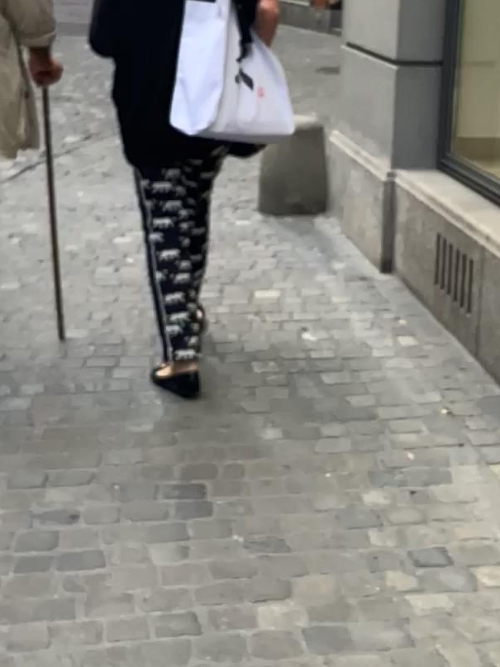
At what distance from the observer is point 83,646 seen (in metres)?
2.49

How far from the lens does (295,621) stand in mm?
2568

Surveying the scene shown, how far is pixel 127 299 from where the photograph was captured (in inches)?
181

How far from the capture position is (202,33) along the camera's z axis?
3550 millimetres

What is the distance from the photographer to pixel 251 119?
11.8 ft

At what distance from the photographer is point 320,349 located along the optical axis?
13.4 feet

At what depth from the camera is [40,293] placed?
4.66 meters

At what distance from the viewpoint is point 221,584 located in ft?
8.90

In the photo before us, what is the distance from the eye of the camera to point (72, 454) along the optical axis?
3362 millimetres
